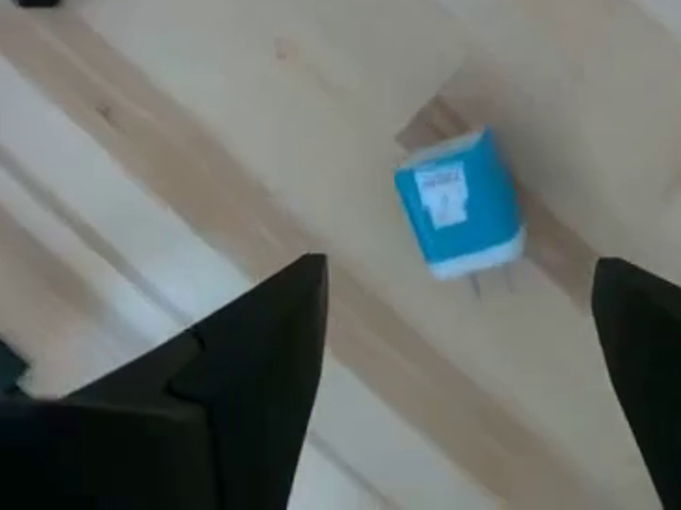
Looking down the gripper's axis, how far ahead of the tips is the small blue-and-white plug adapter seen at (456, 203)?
Roughly 7.4 cm
